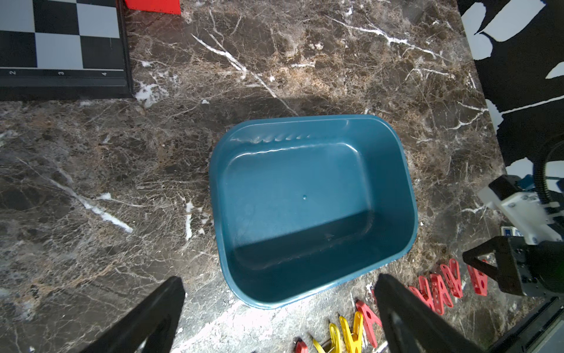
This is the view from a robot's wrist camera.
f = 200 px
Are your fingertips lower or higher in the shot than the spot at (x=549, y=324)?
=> higher
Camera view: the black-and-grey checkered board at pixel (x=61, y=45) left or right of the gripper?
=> left
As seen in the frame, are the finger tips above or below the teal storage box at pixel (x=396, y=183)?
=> below
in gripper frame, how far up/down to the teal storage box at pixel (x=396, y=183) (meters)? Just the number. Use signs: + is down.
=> 0.047
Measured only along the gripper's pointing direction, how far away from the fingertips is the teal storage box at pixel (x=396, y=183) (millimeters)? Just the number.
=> 171
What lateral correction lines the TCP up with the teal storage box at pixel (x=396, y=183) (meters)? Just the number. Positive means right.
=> 0.163
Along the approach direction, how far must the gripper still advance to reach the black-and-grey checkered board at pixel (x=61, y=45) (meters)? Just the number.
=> 0.148
